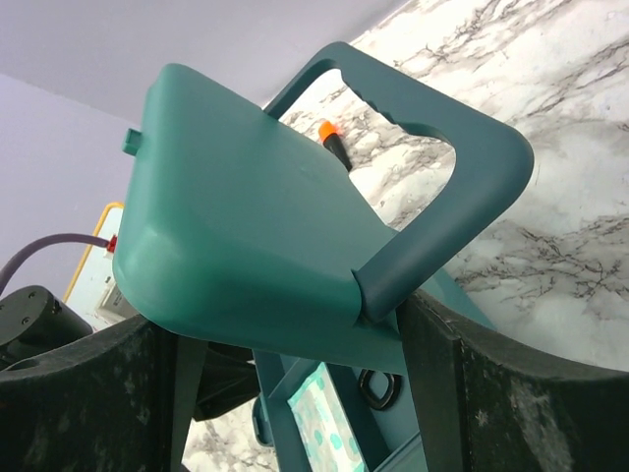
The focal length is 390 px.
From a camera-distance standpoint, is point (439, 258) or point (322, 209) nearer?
point (439, 258)

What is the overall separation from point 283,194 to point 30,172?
915 mm

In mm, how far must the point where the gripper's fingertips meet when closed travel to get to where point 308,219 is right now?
28

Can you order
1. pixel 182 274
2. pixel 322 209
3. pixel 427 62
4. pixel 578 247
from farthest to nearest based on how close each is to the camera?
pixel 427 62
pixel 578 247
pixel 322 209
pixel 182 274

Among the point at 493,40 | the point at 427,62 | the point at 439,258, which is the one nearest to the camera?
the point at 439,258

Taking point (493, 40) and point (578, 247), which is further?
point (493, 40)

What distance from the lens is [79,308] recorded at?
0.67 meters

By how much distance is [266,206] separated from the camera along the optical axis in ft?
0.42

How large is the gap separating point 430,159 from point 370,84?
0.890ft

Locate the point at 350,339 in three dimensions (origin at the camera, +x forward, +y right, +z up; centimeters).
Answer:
(12.4, 1.1, -3.2)

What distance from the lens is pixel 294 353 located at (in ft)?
0.39

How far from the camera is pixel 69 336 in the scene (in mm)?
311

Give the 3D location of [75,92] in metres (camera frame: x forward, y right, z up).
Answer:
(0.858, -0.546, 0.329)

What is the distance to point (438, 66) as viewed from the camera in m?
0.45

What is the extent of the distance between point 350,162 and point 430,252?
0.44 metres

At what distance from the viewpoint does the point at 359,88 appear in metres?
0.18

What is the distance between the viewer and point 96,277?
0.61 m

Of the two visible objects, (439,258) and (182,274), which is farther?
(439,258)

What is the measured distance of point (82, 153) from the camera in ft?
2.91

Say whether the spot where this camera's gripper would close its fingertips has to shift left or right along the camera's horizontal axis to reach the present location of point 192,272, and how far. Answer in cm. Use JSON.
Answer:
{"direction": "left", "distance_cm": 2.3}

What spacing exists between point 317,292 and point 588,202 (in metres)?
0.28

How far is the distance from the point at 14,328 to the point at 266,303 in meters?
0.29

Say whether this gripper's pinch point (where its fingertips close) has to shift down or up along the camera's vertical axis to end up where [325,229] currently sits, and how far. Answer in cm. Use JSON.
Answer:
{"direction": "up", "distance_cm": 2.3}

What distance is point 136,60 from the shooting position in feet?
2.41

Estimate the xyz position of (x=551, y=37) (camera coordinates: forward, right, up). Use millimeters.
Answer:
(348, 214, 184)

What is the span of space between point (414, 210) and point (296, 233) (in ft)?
1.05

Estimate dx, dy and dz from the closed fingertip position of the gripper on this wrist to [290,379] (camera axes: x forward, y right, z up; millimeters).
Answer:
(175, -17, -99)
